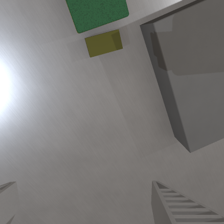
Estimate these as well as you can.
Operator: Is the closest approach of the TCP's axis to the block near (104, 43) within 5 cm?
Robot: no
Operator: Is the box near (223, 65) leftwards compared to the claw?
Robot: no
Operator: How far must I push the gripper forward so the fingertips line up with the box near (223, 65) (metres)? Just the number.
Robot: 0.172
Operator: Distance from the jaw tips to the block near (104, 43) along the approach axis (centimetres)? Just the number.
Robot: 17.9
